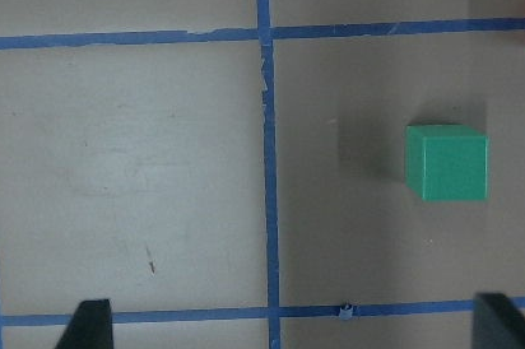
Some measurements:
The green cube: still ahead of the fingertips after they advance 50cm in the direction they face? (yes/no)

No.

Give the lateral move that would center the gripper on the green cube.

13.7cm to the right.

